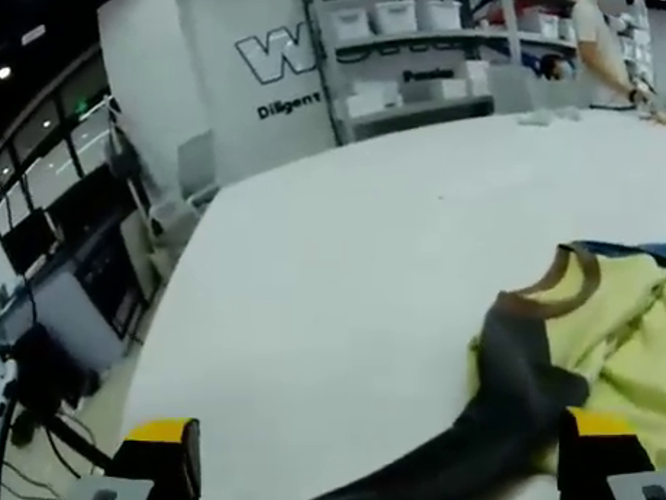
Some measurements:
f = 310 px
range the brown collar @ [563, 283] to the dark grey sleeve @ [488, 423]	17.8 cm
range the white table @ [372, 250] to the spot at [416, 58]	268.2 cm
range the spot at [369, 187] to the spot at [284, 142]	211.3 cm
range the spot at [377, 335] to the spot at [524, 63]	303.6 cm
